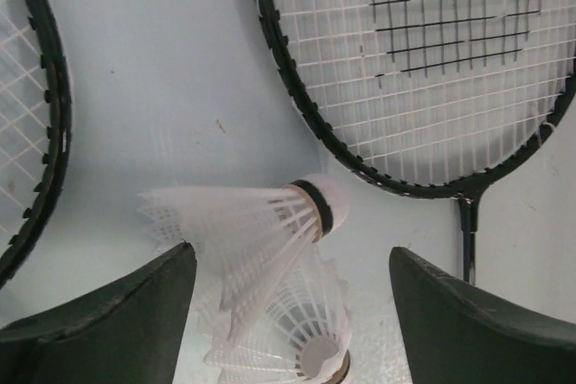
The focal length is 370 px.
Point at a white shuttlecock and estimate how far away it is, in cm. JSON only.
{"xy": [289, 359], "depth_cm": 17.0}
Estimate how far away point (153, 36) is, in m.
0.13
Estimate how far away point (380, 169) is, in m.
0.18
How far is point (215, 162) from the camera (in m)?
0.15
